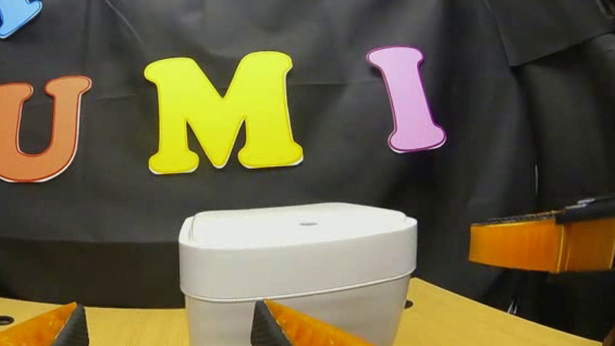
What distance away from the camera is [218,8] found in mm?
730

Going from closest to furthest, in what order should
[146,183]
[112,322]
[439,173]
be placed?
[112,322], [146,183], [439,173]

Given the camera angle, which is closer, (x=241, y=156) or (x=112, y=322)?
(x=112, y=322)

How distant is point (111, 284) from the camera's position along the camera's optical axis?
0.616 metres

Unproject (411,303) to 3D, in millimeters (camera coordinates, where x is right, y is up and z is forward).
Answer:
(237, -292, 657)

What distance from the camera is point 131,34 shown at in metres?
0.664

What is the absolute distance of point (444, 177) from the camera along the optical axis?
2.721 feet

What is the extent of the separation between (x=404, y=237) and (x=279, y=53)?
25.05 inches

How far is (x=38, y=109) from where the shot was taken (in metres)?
0.591

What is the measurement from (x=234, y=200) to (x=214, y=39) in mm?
414

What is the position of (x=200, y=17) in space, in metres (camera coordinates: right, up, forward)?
(-0.223, 0.414, 0.714)

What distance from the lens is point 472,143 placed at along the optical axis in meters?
0.826

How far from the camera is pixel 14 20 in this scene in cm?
57.1

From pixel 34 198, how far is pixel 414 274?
3.008 feet

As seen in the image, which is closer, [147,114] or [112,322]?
[112,322]

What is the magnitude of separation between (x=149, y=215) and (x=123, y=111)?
266 mm

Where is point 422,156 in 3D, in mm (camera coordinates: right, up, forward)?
(281, 41, 805)

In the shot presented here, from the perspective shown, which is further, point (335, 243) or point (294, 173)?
point (294, 173)

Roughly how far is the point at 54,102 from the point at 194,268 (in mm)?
664

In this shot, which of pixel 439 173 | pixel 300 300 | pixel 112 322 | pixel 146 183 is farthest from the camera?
pixel 439 173

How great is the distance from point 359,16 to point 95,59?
2.155 ft

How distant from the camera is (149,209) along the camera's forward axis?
2.144ft

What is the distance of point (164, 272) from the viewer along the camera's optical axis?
654 millimetres
